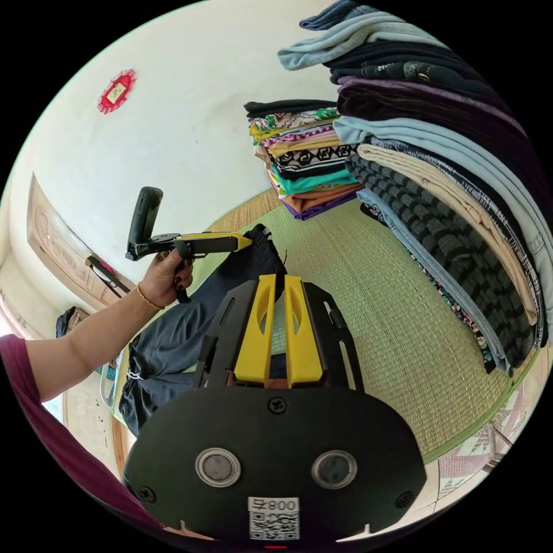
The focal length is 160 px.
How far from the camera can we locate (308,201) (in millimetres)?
517

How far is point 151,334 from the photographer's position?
65.6cm

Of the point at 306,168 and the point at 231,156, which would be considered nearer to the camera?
the point at 306,168

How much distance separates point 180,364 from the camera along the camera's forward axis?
451mm

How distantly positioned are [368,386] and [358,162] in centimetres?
44.0

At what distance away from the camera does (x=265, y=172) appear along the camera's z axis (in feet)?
2.85

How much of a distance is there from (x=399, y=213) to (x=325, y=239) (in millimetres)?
240

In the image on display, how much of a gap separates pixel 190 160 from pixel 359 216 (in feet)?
3.19

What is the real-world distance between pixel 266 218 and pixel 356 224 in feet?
1.36

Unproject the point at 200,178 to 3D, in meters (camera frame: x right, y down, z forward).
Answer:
(-0.484, -0.634, 0.818)

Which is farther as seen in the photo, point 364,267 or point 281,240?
point 281,240

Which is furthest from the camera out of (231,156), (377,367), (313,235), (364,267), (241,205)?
(241,205)

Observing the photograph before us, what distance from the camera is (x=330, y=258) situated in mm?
405

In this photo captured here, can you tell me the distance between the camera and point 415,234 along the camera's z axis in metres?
0.22

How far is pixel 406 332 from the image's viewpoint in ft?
0.74

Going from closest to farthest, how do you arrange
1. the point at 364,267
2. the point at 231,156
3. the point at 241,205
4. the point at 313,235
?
1. the point at 364,267
2. the point at 313,235
3. the point at 231,156
4. the point at 241,205

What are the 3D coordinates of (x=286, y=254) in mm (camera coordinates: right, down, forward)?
(23, -82, 498)

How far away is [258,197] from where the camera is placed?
36.00 inches

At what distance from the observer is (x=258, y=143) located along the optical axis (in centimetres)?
41.9

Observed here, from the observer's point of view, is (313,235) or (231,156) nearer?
(313,235)

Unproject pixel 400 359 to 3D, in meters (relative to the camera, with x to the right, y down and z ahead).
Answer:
(0.204, 0.131, 0.206)

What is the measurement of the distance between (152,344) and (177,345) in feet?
0.91

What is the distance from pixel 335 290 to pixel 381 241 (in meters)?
0.18
